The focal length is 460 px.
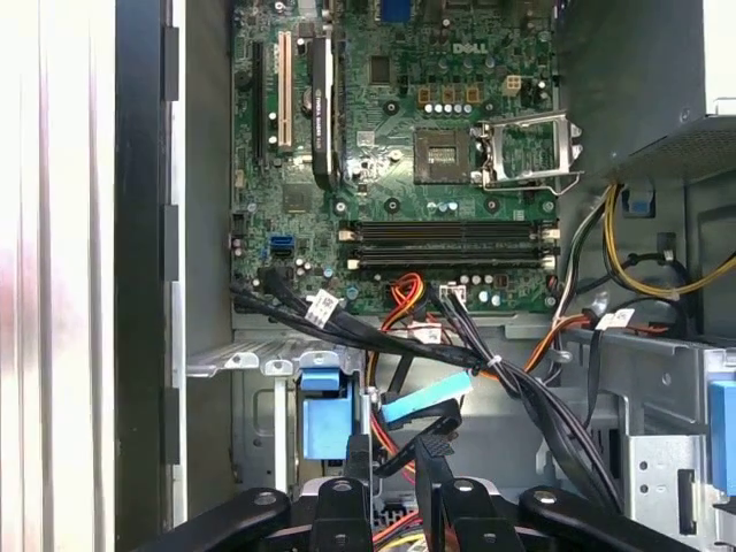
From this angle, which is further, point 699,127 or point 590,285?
point 590,285

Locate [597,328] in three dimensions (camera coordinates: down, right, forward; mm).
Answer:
(29, 141, 276)

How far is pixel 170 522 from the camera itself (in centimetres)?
18.6

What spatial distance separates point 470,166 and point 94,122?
29.7 cm

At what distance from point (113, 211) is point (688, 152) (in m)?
0.298

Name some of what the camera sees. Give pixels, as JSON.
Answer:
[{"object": "pale blue cable", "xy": [426, 398]}]

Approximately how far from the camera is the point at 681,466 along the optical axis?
19.6cm

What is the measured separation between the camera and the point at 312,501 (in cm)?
11.1

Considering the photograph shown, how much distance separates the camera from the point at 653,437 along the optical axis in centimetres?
19.6

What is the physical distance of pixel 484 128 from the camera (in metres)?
0.341

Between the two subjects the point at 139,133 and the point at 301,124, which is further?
the point at 301,124

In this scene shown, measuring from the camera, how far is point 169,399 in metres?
0.187

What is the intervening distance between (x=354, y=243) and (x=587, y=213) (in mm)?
183

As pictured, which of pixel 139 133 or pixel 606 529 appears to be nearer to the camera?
pixel 606 529

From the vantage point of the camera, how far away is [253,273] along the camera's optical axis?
1.109 ft

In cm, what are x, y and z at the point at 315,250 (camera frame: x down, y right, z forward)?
(-2.3, -3.7, 34.0)

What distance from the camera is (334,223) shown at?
1.118 feet

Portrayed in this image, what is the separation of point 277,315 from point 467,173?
0.176 meters
